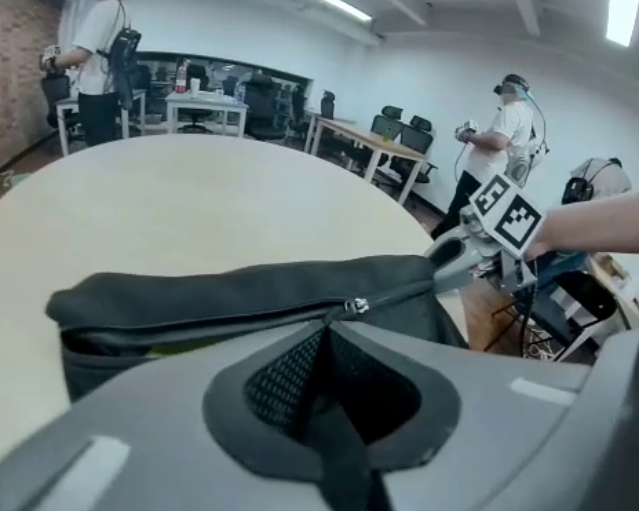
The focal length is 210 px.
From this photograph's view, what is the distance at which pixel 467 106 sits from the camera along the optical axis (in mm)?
1908

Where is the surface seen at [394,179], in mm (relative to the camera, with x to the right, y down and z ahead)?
(1317, -1300, 3310)

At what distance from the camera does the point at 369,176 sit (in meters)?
1.81

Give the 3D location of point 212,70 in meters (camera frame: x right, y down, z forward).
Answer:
(-1.965, -3.192, 2.563)

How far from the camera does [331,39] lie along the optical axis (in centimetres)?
275.1

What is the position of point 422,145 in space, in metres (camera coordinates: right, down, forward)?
(1.489, -1.551, 2.510)

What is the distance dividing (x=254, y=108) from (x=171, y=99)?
1.15 meters

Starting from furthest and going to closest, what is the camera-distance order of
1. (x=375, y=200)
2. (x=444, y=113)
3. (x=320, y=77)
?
(x=320, y=77), (x=444, y=113), (x=375, y=200)

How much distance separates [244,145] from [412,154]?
1.81 m

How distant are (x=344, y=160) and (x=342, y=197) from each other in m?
3.25

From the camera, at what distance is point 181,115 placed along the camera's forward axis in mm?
2709

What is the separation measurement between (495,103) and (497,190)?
9.533 feet

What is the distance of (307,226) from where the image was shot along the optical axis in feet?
1.30

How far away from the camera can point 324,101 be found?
276.4 centimetres

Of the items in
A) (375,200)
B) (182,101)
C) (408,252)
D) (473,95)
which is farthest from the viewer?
(473,95)

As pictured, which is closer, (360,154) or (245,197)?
(245,197)

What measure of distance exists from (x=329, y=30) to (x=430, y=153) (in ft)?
10.48

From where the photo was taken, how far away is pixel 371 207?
0.52 metres

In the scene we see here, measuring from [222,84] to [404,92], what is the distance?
3296 mm

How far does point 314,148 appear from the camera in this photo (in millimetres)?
2562

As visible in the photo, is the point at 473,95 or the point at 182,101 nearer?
the point at 182,101

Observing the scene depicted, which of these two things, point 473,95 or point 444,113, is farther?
point 444,113

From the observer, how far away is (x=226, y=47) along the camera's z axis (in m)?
2.32
